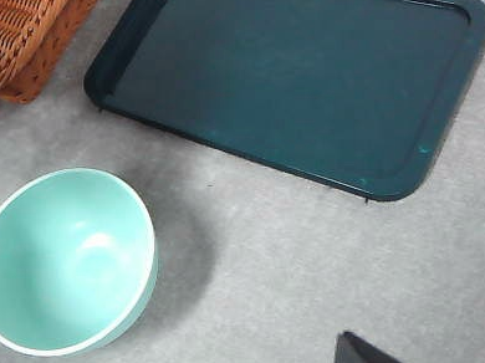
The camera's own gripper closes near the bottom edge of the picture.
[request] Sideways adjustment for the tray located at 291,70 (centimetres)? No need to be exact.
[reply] right by 9
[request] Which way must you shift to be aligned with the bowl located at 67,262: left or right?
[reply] left
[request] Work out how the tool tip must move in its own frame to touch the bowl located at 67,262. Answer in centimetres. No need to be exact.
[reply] left by 7; down by 10; forward by 25
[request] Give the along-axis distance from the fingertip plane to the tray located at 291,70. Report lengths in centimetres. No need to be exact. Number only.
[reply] 31
